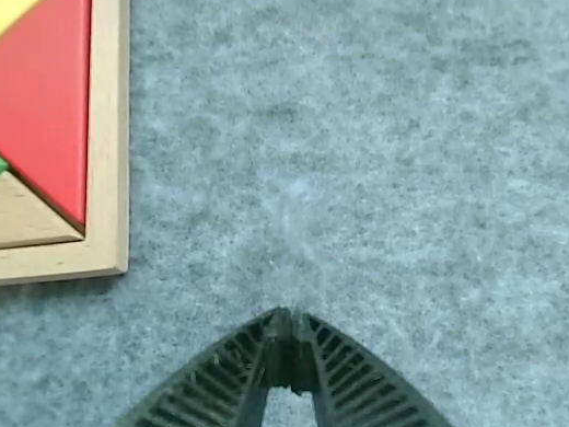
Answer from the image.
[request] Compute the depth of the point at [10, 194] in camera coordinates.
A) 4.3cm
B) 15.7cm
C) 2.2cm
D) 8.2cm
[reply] B
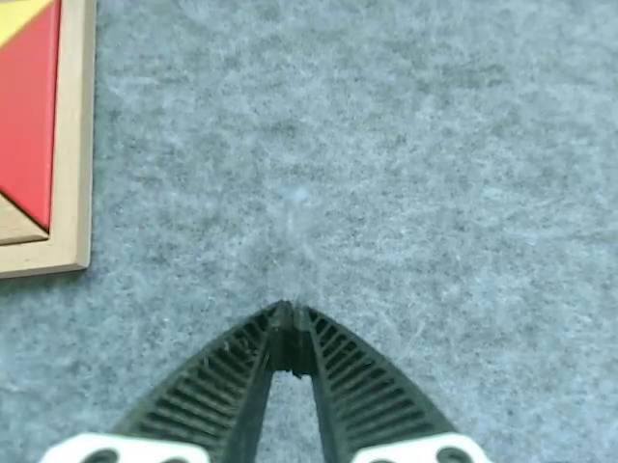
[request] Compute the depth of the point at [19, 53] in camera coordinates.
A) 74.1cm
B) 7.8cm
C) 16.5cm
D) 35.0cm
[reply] C
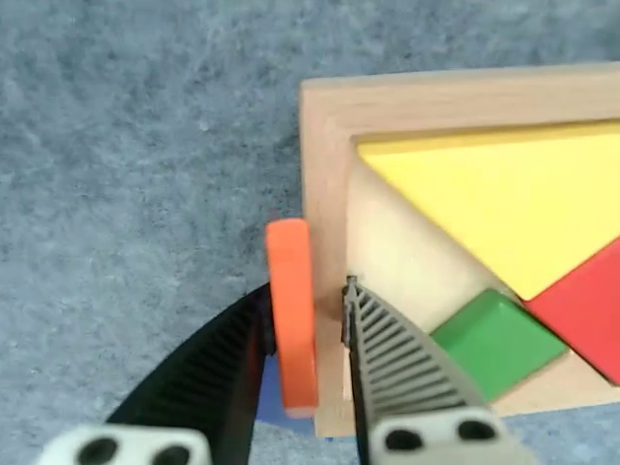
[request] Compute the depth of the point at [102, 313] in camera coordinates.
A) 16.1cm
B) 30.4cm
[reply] A
